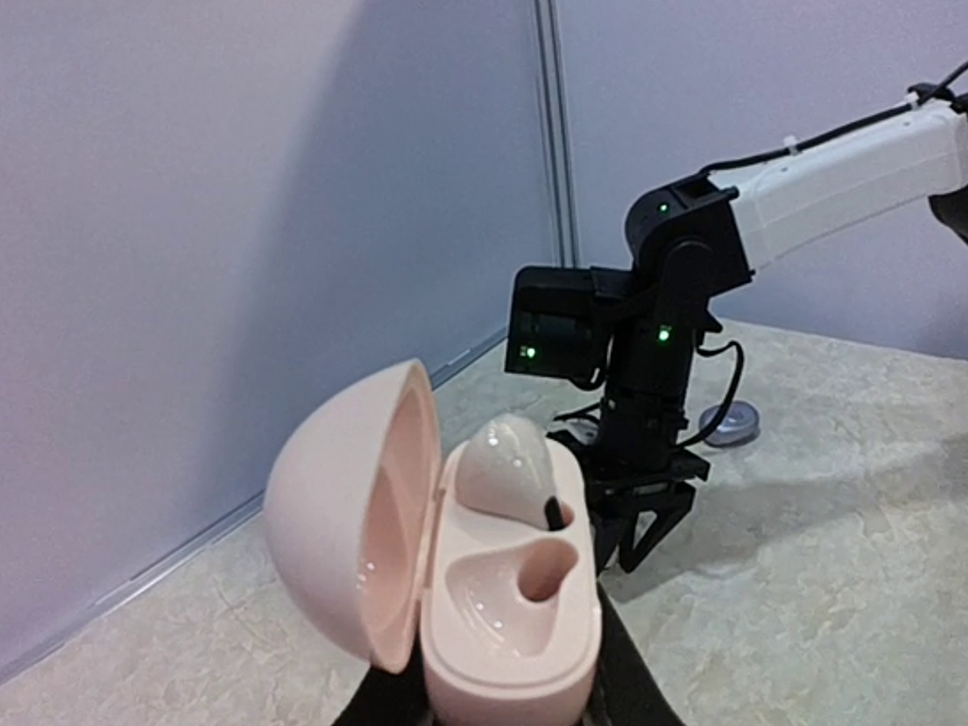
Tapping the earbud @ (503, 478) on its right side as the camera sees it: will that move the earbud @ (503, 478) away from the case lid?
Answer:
no
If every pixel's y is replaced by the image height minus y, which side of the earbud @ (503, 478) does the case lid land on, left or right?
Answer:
left
